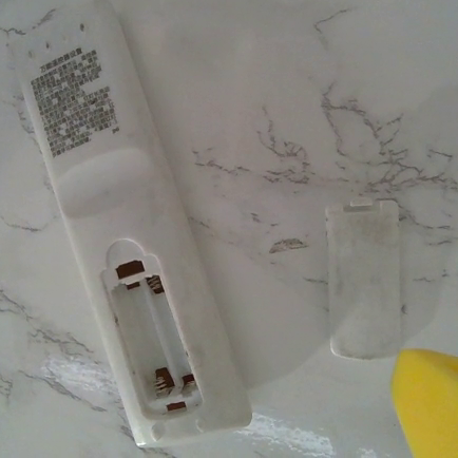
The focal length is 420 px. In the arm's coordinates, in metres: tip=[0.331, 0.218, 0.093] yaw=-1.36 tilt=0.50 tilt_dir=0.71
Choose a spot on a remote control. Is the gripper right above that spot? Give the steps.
Remote control: at (122, 215)
Spot straight below the gripper: (239, 297)
Gap right in the image ≈ -0.043 m
Gap up in the image ≈ 0.033 m
Image right, in the arm's axes = (cos(yaw), sin(yaw)) = (cos(-1.36), sin(-1.36)) = (0.209, -0.978)
Image up, in the arm's axes = (-sin(yaw), cos(yaw)) = (0.978, 0.209)
Move = gap right × image right + gap up × image up = -0.043 × (0.209, -0.978) + 0.033 × (0.978, 0.209) = (0.023, 0.049) m
Goal = tip + move = (0.331, 0.218) + (0.023, 0.049) = (0.354, 0.267) m
Distance to move = √(0.023² + 0.049²) = 0.054 m
Lined up (within 0.02 m)? 0.054 ≥ 0.02, so no
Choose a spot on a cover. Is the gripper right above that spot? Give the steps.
Cover: at (365, 279)
Spot straight below the gripper: (239, 297)
Gap right in the image ≈ 0.047 m
Gap up in the image ≈ 0.010 m
Image right, in the arm's axes = (cos(yaw), sin(yaw)) = (cos(-1.36), sin(-1.36)) = (0.209, -0.978)
Image up, in the arm's axes = (-sin(yaw), cos(yaw)) = (0.978, 0.209)
Move = gap right × image right + gap up × image up = 0.047 × (0.209, -0.978) + 0.010 × (0.978, 0.209) = (0.020, -0.044) m
Goal = tip + move = (0.331, 0.218) + (0.020, -0.044) = (0.351, 0.174) m
Distance to move = √(0.020² + (-0.044)²) = 0.048 m
Lined up (within 0.02 m)? 0.048 ≥ 0.02, so no
